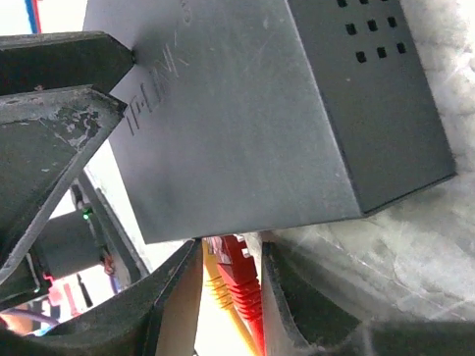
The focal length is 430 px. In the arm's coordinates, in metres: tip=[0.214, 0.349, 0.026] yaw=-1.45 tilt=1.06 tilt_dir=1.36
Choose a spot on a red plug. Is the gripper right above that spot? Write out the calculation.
Red plug: pixel (237, 270)
Where the gripper would land: (230, 248)
Gap right in the image ≈ 0.004 m
Gap up in the image ≈ -0.007 m
Image right, in the arm's axes = (cos(yaw), sin(yaw)) = (cos(-1.45), sin(-1.45)) = (0.121, -0.993)
Image up, in the arm's axes = (-sin(yaw), cos(yaw)) = (0.993, 0.121)
Move = gap right × image right + gap up × image up = 0.004 × (0.121, -0.993) + (-0.007) × (0.993, 0.121) = (-0.006, -0.005) m
New position = tip + move = (0.214, 0.349) + (-0.006, -0.005) = (0.208, 0.344) m
Distance to move = √((-0.006)² + (-0.005)²) = 0.008 m
Lined up (within 0.02 m)? 0.008 < 0.02, so yes
